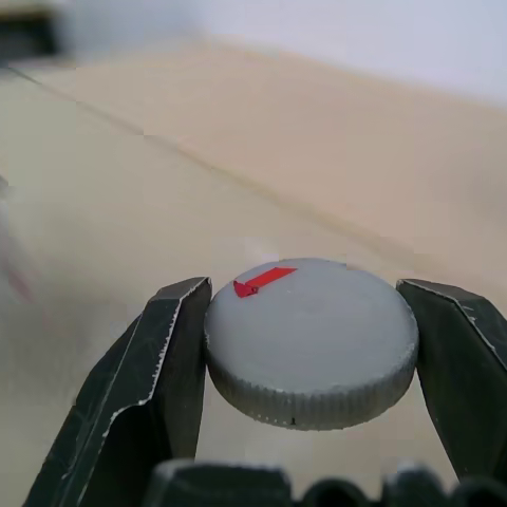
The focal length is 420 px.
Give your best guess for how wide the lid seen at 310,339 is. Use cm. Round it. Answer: 4
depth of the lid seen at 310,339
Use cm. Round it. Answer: 8
